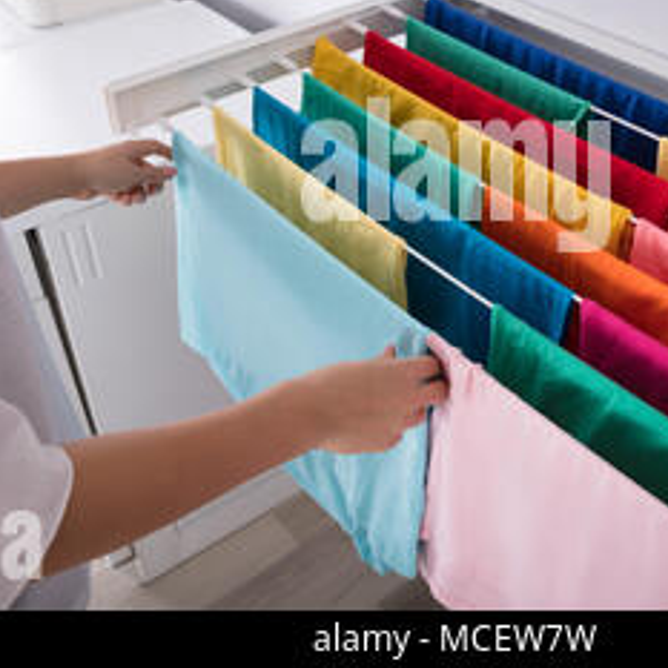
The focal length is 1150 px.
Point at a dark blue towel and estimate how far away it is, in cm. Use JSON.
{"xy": [428, 242], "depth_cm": 93.6}
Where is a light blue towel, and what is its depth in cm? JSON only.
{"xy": [290, 336], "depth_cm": 101.0}
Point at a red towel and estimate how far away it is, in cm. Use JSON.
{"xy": [528, 133], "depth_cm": 99.4}
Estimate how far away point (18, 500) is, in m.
0.667
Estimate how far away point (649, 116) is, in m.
1.013
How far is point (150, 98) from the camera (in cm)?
113.4
